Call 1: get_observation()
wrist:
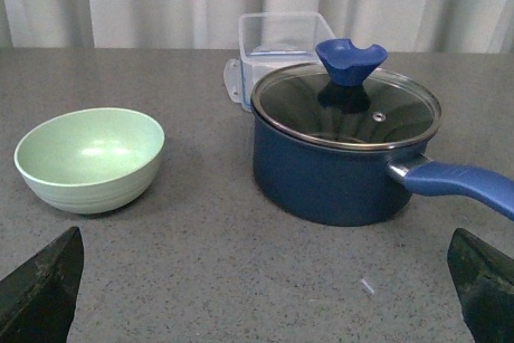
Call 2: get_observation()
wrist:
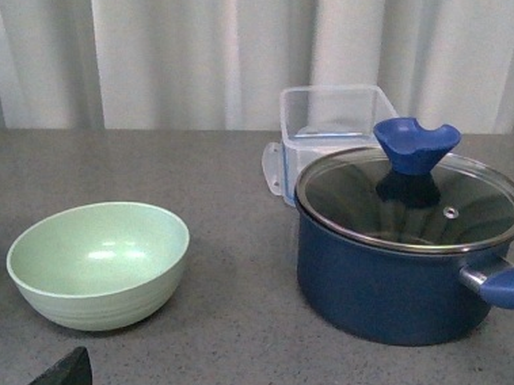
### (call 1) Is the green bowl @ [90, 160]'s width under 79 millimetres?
no

